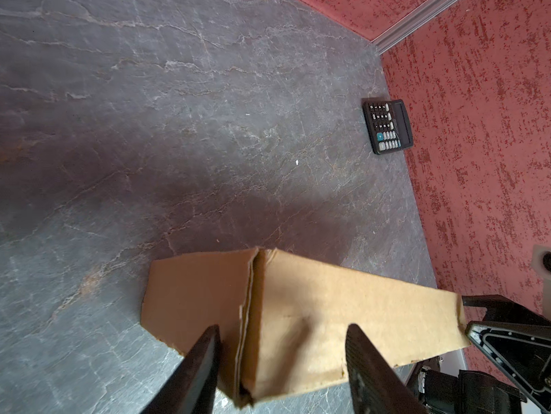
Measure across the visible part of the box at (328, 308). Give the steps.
True size ≈ 22.9 cm
Edge pixels: (160, 340), (436, 289)
Size in pixels = sqrt((436 - 160)^2 + (340 - 289)^2) = 281 px
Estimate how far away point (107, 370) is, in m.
0.18
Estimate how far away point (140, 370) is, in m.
0.19
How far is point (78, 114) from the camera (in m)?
0.19
